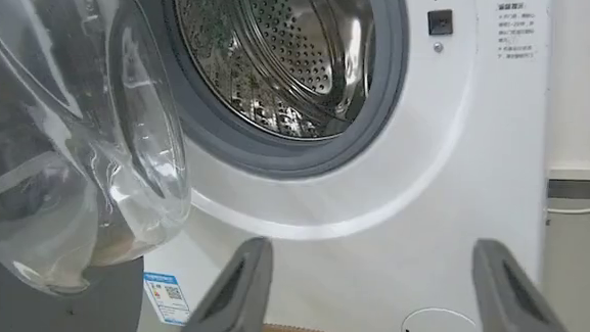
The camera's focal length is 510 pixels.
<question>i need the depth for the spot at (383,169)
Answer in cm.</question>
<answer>roughly 55.4 cm</answer>
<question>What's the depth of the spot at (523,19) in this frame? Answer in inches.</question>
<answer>roughly 16.2 in</answer>
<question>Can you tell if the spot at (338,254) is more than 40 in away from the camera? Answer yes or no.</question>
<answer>no</answer>
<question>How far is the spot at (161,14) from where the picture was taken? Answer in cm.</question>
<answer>roughly 63.8 cm</answer>
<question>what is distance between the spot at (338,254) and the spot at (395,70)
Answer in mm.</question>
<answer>roughly 239 mm</answer>
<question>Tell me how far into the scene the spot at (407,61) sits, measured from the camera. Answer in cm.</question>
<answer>roughly 49.6 cm</answer>
